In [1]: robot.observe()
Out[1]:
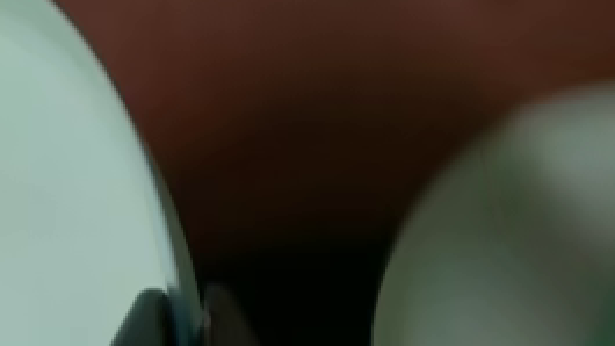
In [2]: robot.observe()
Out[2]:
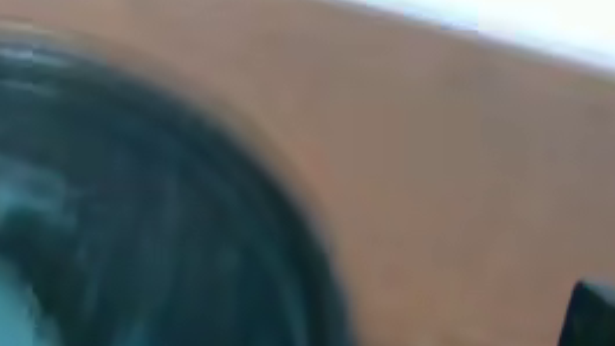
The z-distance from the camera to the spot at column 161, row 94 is 40.0 centimeters.
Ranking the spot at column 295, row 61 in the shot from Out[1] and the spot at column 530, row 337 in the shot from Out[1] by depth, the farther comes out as the spot at column 295, row 61 in the shot from Out[1].
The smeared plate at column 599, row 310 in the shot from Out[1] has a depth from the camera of 28.6 centimeters.
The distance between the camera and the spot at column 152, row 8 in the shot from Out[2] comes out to 49.8 centimeters.
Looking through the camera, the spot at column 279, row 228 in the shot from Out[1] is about 33.9 centimeters away.
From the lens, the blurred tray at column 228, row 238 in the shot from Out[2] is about 34.1 centimeters away.
